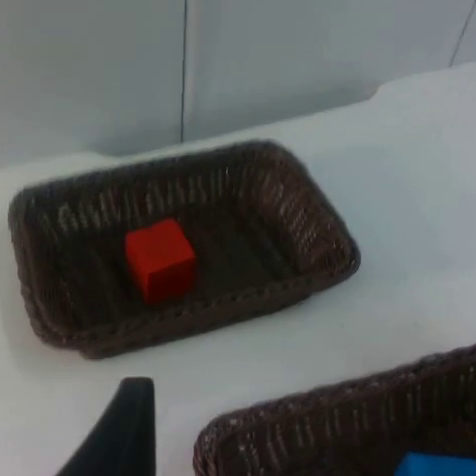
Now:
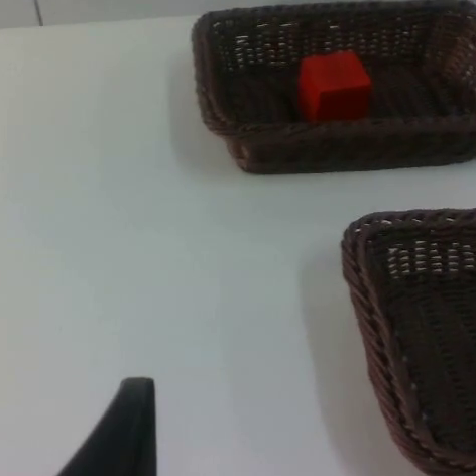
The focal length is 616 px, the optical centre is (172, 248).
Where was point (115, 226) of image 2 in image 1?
out of view
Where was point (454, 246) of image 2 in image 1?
[297, 429]
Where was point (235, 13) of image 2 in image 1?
[50, 187]
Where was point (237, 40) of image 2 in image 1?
[58, 212]
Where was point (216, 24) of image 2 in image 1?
[33, 201]
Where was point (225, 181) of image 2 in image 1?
[69, 372]
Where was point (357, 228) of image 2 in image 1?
[205, 436]
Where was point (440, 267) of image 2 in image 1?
[289, 450]
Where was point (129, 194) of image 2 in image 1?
out of view
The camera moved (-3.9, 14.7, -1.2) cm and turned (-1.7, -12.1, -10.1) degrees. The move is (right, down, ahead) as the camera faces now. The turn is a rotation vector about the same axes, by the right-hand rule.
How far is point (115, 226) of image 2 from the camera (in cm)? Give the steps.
In image 1: out of view, so can't triangulate
Depth by eye: about 53.4 cm
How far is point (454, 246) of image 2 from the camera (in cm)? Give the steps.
In image 1: (297, 429)
Lens distortion: small
Without the rotation = (297, 429) rotated by (1.7, 12.1, 10.1) degrees = (403, 452)
Shift in y = 452 - 246 = 206 px
Pixels from centre = 452 - 248 = 204 px
Depth = (focal length * move down - pixels from centre * move ahead) / shift = (616 * 14.7 - 204 * (-1.2)) / 206 = (9055.2 - (-244.8)) / 206 = 9300 / 206 = 45.1 cm
